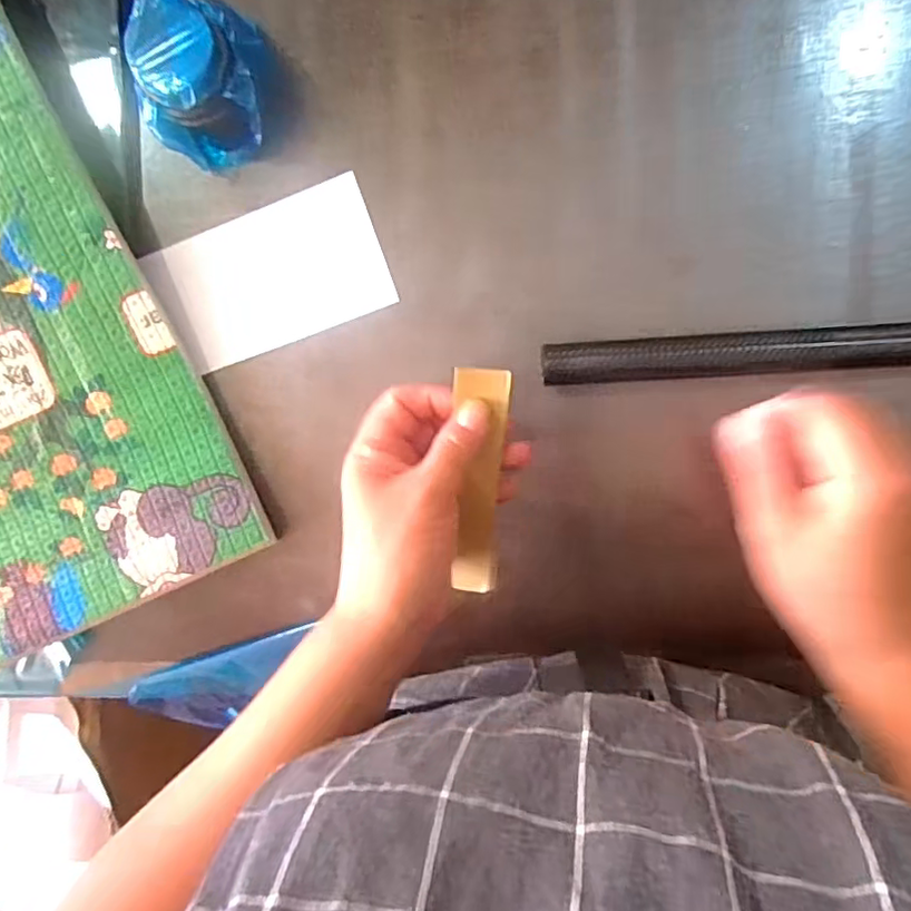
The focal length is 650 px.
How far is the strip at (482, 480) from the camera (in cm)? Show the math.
Edges: (482, 368), (481, 594)
Physical size ≈ 12.0 cm
Size in the image = √((482 - 481)² + (594 - 368)²) = 226 px
Distance from the camera = focal length × physical size / size in the image = 650 × 12.0 / 226 = 34.5 cm
